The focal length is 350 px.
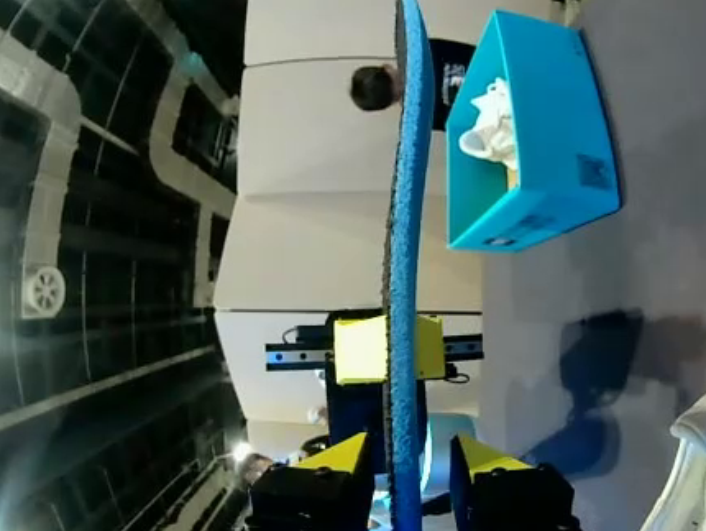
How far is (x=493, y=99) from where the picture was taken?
49.9cm

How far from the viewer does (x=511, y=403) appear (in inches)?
24.72

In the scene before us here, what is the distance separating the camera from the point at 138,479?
3.573 metres

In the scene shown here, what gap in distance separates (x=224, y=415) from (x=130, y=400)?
2163 millimetres

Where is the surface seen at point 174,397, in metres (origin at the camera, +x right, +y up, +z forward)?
(-2.908, -1.928, 4.679)

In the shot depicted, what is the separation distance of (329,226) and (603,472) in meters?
1.679

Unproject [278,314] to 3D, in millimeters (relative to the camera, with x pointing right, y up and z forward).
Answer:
(-373, -234, 1672)

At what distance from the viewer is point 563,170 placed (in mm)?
324

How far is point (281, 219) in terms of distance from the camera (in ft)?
6.171

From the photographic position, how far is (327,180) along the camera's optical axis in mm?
1915

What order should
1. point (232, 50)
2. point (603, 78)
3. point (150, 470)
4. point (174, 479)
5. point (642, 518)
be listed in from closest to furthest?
point (642, 518), point (603, 78), point (150, 470), point (174, 479), point (232, 50)

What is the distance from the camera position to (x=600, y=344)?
0.349 m

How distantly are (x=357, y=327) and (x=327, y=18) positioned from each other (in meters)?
2.097

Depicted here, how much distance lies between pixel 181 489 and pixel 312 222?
5.316 metres

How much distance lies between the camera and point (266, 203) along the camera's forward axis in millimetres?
1936

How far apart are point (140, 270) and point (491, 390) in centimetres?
484.7

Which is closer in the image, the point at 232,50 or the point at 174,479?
the point at 174,479

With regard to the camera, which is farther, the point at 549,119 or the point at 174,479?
the point at 174,479

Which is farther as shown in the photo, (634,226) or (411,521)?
(634,226)

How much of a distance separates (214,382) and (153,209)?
10.171ft

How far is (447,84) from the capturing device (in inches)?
55.32

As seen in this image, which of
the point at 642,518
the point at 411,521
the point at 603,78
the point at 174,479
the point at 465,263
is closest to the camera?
the point at 411,521

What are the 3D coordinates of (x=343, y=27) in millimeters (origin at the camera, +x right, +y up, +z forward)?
(-117, 1377, 1657)
